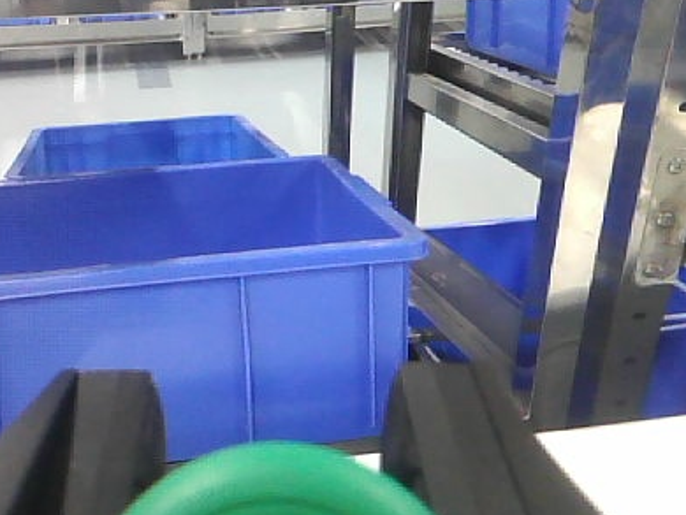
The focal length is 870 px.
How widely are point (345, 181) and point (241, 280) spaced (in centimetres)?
24.5

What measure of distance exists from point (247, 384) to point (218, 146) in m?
0.745

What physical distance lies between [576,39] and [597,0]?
3.2cm

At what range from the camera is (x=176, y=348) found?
25.39 inches

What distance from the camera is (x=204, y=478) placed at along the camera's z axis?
7.9 centimetres

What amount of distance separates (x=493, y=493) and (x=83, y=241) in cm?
87.6

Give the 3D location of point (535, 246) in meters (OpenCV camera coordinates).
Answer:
(0.155, -0.009, 0.718)

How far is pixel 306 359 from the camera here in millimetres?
678

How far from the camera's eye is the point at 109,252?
92.7cm

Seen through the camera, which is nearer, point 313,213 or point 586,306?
point 586,306

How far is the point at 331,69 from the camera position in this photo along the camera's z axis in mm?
1305

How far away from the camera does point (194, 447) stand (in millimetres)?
676

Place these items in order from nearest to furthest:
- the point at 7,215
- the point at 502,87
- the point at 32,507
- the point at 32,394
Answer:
1. the point at 32,507
2. the point at 32,394
3. the point at 7,215
4. the point at 502,87

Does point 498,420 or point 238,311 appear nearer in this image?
point 498,420

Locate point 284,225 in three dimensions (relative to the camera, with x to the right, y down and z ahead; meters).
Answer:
(-0.066, -0.035, 0.970)

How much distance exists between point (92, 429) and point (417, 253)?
0.565m

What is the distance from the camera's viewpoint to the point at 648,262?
2.503 feet

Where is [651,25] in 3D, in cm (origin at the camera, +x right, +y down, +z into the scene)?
(22.0, -16.7, 63.6)

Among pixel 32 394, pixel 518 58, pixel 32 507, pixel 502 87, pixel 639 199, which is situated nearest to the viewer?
pixel 32 507

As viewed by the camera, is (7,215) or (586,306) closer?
(586,306)

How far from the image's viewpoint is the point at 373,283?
0.670 meters

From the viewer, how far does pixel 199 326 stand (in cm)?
64.3

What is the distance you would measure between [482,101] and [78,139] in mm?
612
